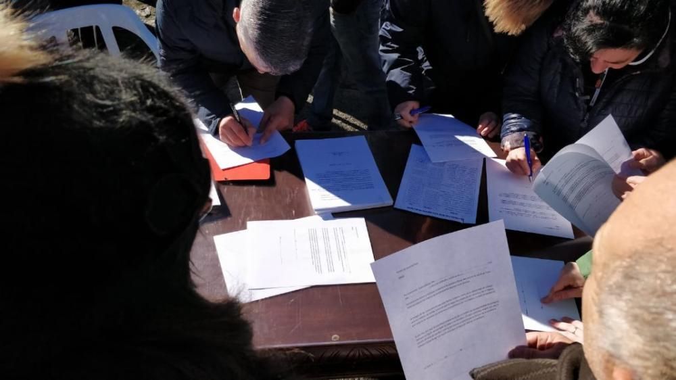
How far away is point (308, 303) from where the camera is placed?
119 centimetres

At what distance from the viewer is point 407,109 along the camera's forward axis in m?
1.83

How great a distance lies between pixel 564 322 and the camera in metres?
1.19

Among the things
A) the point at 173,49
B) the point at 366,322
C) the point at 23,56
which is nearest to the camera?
the point at 23,56

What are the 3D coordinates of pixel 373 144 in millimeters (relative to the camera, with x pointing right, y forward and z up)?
(117, 1697, 151)

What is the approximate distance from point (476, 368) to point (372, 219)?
0.51 meters

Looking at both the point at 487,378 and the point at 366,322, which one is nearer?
the point at 487,378

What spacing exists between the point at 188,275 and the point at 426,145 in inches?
44.7

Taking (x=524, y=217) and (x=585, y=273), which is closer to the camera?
(x=585, y=273)

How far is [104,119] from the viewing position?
0.53 metres

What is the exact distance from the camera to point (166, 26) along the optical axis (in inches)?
67.3

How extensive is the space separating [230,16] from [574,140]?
126 centimetres

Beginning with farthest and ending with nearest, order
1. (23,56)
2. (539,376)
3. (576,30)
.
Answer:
(576,30)
(539,376)
(23,56)

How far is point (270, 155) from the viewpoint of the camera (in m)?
1.60

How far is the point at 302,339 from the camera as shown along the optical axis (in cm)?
112

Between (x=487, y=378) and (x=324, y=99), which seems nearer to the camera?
(x=487, y=378)

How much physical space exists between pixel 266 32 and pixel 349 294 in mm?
727

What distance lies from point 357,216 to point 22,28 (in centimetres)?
100

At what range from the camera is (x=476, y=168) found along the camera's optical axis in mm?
1618

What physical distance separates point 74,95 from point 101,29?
185 cm

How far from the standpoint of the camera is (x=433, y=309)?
104 centimetres

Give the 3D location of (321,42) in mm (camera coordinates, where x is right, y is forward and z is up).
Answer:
(-66, 2039, 583)

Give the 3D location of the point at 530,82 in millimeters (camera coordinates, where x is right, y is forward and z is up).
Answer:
(671, 1794, 376)
